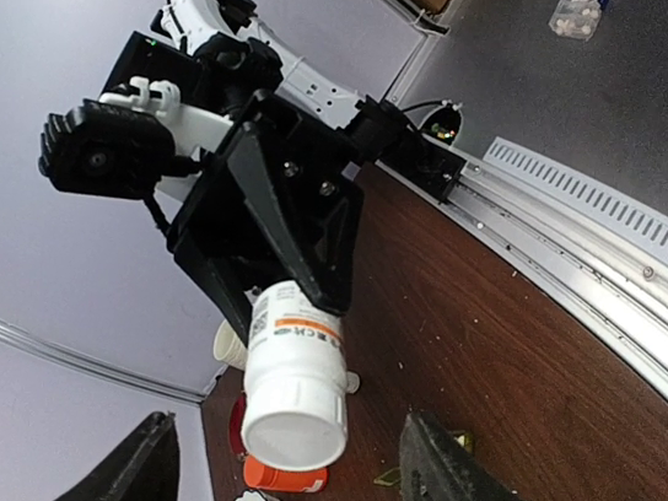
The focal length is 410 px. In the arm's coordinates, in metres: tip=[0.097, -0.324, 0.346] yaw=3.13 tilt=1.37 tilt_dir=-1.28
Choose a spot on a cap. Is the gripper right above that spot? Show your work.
Cap: pixel (295, 431)
Where the gripper would land: (334, 443)
Offset right in the picture ~ -0.007 m
Offset up in the picture ~ 0.004 m
Picture right, in the arm's axes = (cos(yaw), sin(yaw)) = (cos(3.13), sin(3.13)) = (-1.000, 0.012)
Picture up, in the arm's axes = (-sin(yaw), cos(yaw)) = (-0.012, -1.000)
Move = offset right * picture right + offset up * picture up = -0.007 * (-1.000, 0.012) + 0.004 * (-0.012, -1.000) = (0.007, -0.004) m
Target = tip + move = (0.097, -0.324) + (0.007, -0.004) = (0.104, -0.328) m
Length of the move = sqrt(0.007**2 + (-0.004)**2) = 0.008 m
Lined up (within 0.02 m)? 0.008 < 0.02, so yes
